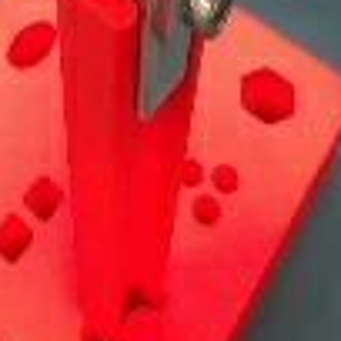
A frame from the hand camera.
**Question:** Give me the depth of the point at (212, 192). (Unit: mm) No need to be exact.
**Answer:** The depth at the point at (212, 192) is 294 mm.

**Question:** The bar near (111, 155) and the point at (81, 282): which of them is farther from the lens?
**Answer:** As for the bar near (111, 155) and the point at (81, 282), the farther away is the point at (81, 282).

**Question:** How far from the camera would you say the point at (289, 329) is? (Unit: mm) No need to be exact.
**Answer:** The depth of the point at (289, 329) is 317 mm.

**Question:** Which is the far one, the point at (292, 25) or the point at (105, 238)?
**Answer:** Between the point at (292, 25) and the point at (105, 238), the object deeper in the scene is the point at (292, 25).

